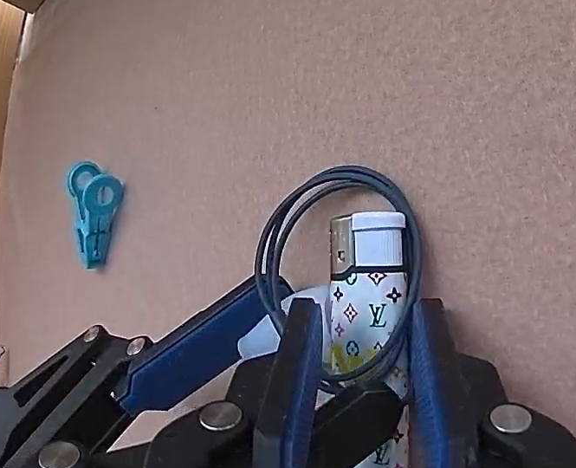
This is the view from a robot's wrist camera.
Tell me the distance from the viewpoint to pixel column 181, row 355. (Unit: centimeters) Roughly 14.3 cm.
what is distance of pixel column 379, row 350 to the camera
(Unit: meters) It's 0.121 m away.
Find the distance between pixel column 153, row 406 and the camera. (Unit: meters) Approximately 0.142 m.
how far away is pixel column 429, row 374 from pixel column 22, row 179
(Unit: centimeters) It's about 40.2 cm.
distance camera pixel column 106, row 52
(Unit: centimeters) Around 28.3 cm.
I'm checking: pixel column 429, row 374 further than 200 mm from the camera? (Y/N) N
